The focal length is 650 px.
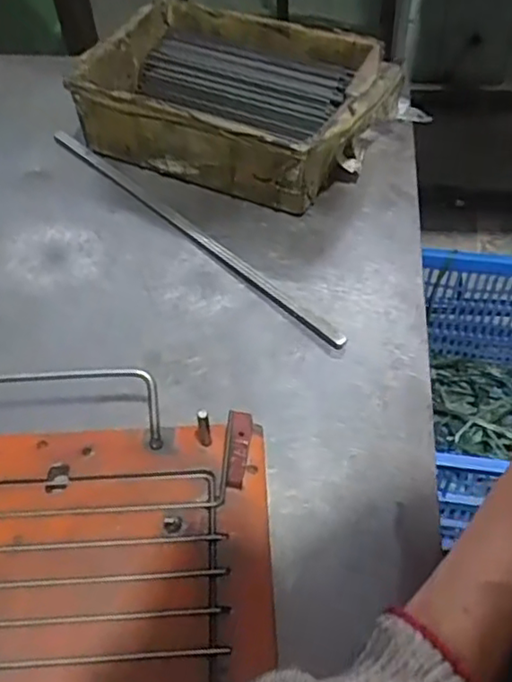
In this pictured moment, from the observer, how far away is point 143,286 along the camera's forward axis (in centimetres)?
51.8

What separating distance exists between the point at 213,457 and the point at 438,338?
941 millimetres

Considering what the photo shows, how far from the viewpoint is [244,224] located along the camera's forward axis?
55.2 cm

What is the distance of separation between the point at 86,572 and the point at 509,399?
1.010 meters

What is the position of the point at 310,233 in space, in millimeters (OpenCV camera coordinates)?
(46, -90, 541)

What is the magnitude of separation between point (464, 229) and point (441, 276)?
0.544 m

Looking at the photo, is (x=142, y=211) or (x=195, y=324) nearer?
(x=195, y=324)

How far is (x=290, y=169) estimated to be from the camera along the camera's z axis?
512mm

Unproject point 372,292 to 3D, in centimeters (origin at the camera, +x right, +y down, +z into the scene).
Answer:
(9.1, -3.8, 50.5)

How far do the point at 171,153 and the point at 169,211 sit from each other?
0.053 meters

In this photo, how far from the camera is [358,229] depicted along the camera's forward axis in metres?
0.547

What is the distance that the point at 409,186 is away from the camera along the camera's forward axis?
1.910 ft

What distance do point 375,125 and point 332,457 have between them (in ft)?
1.118

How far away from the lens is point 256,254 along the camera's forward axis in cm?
52.4

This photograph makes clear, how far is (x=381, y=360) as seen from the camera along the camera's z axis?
1.535 ft

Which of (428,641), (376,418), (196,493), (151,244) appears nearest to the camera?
(428,641)

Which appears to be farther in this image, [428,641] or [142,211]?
[142,211]

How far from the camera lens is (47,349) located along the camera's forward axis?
48.5 cm

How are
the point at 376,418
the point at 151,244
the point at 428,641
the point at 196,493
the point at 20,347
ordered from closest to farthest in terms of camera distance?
the point at 428,641 → the point at 196,493 → the point at 376,418 → the point at 20,347 → the point at 151,244

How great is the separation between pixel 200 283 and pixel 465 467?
514 mm

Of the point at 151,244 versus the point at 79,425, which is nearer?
the point at 79,425

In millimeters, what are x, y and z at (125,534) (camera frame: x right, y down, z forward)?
(-75, 111, 378)

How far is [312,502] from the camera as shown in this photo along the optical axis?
405 mm
